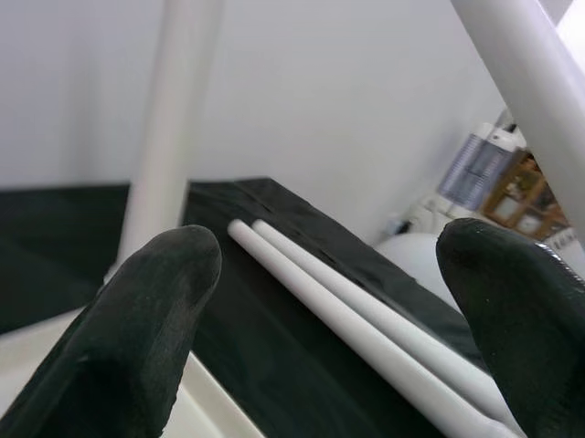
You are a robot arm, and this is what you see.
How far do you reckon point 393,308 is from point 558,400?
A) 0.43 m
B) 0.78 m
A
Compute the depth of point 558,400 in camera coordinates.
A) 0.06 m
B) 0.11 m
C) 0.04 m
A
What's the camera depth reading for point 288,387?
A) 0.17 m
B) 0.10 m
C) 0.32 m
C
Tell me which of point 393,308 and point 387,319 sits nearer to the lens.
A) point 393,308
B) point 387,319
B
